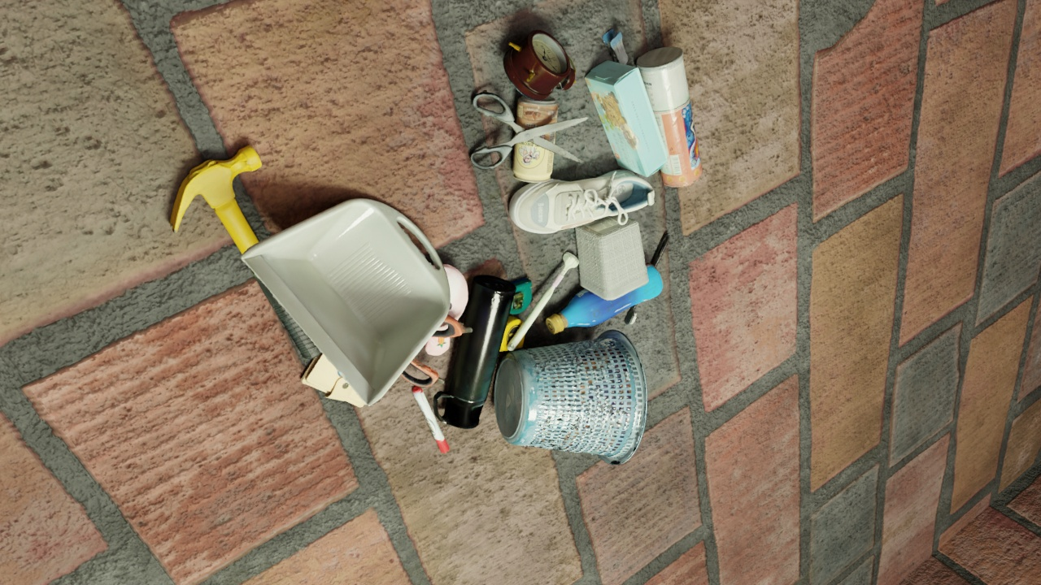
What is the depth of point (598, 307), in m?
1.24
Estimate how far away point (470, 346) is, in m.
1.13
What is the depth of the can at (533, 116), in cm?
107.6
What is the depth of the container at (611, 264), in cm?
122.3
